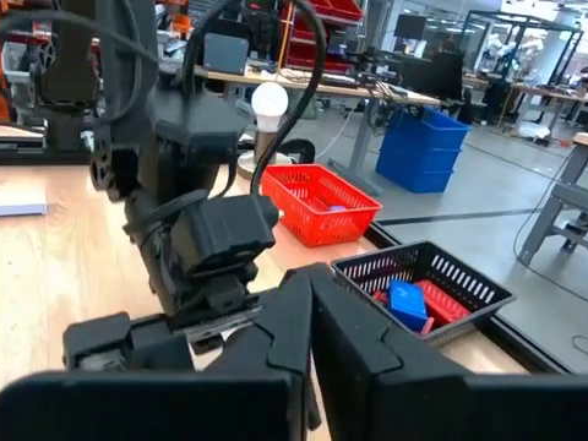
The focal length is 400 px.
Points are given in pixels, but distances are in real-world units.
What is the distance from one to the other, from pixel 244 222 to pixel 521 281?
8.096ft

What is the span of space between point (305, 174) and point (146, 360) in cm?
46.1

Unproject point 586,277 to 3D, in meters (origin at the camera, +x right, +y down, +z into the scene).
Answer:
(1.754, 0.344, 2.490)

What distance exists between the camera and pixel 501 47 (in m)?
5.100

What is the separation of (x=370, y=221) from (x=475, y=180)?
369.0cm

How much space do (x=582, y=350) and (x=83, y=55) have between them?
2186 millimetres

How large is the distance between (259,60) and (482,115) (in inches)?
165.95

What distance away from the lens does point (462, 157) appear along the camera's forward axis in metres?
4.542

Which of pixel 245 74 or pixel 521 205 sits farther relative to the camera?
pixel 521 205

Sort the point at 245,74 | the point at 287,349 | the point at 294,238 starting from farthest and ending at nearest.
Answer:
the point at 245,74 → the point at 294,238 → the point at 287,349

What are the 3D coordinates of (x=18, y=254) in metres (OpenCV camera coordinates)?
(-0.274, 0.034, 0.376)

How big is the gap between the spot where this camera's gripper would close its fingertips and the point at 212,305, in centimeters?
14.2

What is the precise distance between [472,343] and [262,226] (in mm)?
286

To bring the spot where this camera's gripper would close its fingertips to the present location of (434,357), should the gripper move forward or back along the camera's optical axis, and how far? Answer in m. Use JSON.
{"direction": "back", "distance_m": 0.046}

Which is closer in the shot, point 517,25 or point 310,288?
point 310,288

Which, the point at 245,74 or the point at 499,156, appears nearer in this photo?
the point at 245,74

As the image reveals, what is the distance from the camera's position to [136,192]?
0.951 feet

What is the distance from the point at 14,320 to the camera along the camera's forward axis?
0.304 metres

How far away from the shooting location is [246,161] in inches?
27.27

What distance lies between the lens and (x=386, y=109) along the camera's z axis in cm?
331.3

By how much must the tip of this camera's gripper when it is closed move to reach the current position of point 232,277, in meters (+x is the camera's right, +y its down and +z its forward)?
(-0.042, 0.016, 0.134)

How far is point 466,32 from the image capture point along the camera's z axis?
498.1cm

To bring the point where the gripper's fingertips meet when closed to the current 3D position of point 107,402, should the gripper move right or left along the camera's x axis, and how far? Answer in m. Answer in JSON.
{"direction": "left", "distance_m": 0.020}

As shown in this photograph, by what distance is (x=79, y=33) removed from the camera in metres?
0.465

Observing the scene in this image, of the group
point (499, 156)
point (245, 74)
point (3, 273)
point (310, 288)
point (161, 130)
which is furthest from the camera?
point (499, 156)

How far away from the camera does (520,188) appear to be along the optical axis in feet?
12.736

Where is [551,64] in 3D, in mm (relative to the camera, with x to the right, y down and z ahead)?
(3198, -1944, 5143)
